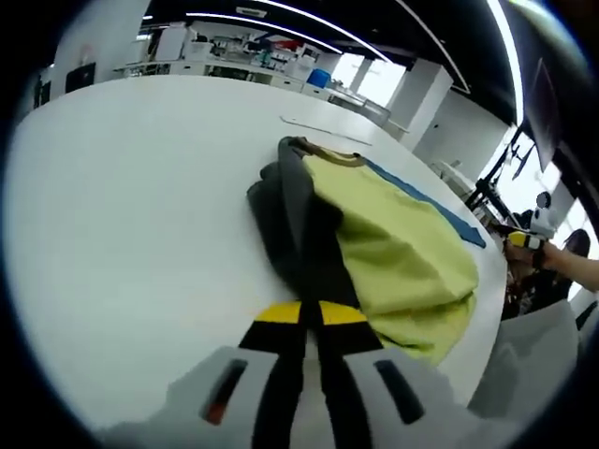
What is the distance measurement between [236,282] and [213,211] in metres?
0.07

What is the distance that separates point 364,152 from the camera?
1.501 ft

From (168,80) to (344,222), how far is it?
838 millimetres

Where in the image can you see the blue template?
[446,213]

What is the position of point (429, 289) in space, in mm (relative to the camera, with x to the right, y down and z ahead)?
(103, 60, 138)

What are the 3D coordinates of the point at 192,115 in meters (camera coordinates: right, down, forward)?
(-0.217, -0.194, 0.286)

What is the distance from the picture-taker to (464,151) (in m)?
3.43

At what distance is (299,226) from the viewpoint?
0.451 feet

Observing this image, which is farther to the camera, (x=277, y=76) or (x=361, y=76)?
(x=361, y=76)

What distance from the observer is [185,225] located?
0.14 m

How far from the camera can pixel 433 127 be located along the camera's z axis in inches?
158.24

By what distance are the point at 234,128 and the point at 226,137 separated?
0.137 feet

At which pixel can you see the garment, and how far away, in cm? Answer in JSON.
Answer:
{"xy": [374, 243], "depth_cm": 15.7}

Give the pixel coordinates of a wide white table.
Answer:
[112, 206]

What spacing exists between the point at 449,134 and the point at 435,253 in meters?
5.36

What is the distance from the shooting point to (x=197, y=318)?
0.09 m

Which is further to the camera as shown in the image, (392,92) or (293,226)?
(392,92)

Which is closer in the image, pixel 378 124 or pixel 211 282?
pixel 211 282

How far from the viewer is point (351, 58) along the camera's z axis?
5.26 meters

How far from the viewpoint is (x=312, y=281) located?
0.14 metres
